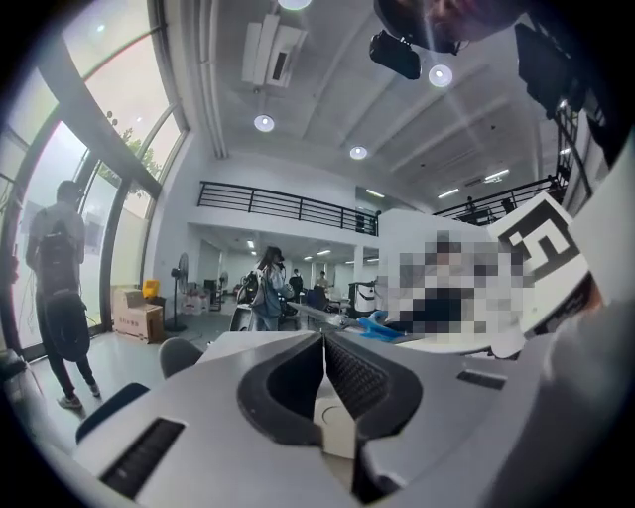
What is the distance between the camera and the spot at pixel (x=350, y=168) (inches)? 199.8 inches from the camera.
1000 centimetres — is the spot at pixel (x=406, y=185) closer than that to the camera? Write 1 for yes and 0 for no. 1
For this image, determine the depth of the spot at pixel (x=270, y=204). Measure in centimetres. Approximately 409.0 centimetres.
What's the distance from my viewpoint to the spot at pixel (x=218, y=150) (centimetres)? That's 341.5 centimetres.
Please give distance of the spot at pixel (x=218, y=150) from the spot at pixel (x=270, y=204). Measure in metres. roughly 2.392 metres
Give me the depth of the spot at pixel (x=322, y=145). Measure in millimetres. It's 4587 millimetres away.
